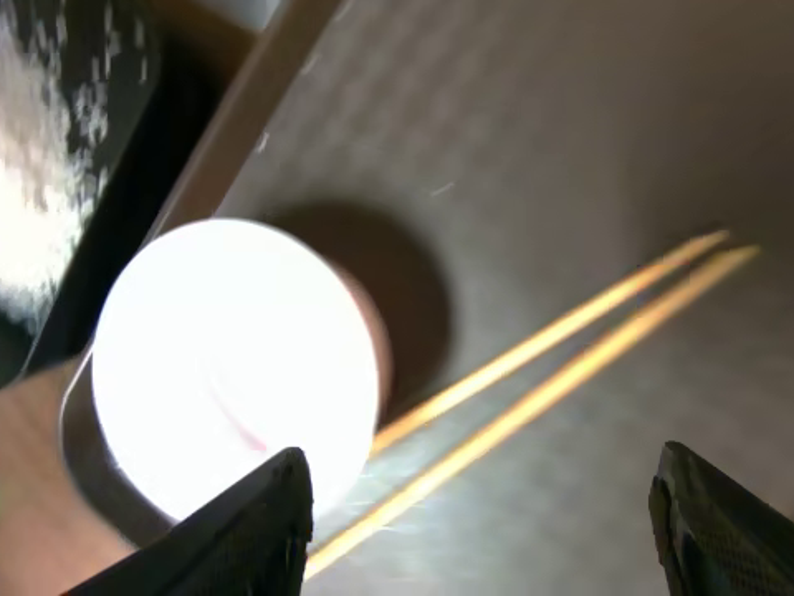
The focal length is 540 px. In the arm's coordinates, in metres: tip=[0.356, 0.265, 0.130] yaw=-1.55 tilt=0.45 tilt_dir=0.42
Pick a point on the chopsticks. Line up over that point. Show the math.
Chopsticks: pixel (568, 325)
Spot straight below the gripper: (533, 373)
Gap right in the image ≈ 0.015 m
Gap up in the image ≈ 0.021 m
Image right, in the arm's axes = (cos(yaw), sin(yaw)) = (cos(-1.55), sin(-1.55)) = (0.021, -1.000)
Image up, in the arm's axes = (-sin(yaw), cos(yaw)) = (1.000, 0.021)
Move = gap right · image right + gap up · image up = 0.015 · (0.021, -1.000) + 0.021 · (1.000, 0.021) = (0.021, -0.015) m
Target = tip + move = (0.356, 0.265) + (0.021, -0.015) = (0.377, 0.250) m
Distance to move = √(0.021² + (-0.015)²) = 0.026 m
Already lined up (within 0.02 m)? 0.026 ≥ 0.02, so no
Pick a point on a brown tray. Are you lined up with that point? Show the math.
Brown tray: pixel (644, 149)
Spot straight below the gripper: (533, 373)
Gap right in the image ≈ 0.045 m
Gap up in the image ≈ 0.092 m
Image right, in the arm's axes = (cos(yaw), sin(yaw)) = (cos(-1.55), sin(-1.55)) = (0.021, -1.000)
Image up, in the arm's axes = (-sin(yaw), cos(yaw)) = (1.000, 0.021)
Move = gap right · image right + gap up · image up = 0.045 · (0.021, -1.000) + 0.092 · (1.000, 0.021) = (0.093, -0.043) m
Target = tip + move = (0.356, 0.265) + (0.093, -0.043) = (0.449, 0.222) m
Distance to move = √(0.093² + (-0.043)²) = 0.102 m
Lined up (within 0.02 m)? 0.102 ≥ 0.02, so no
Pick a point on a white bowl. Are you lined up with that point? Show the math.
White bowl: pixel (230, 365)
Spot straight below the gripper: (533, 373)
Gap right in the image ≈ -0.141 m
Gap up in the image ≈ -0.001 m
Image right, in the arm's axes = (cos(yaw), sin(yaw)) = (cos(-1.55), sin(-1.55)) = (0.021, -1.000)
Image up, in the arm's axes = (-sin(yaw), cos(yaw)) = (1.000, 0.021)
Move = gap right · image right + gap up · image up = -0.141 · (0.021, -1.000) + (-0.001) · (1.000, 0.021) = (-0.004, 0.141) m
Target = tip + move = (0.356, 0.265) + (-0.004, 0.141) = (0.352, 0.406) m
Distance to move = √((-0.004)² + 0.141²) = 0.141 m
Lined up (within 0.02 m)? 0.141 ≥ 0.02, so no
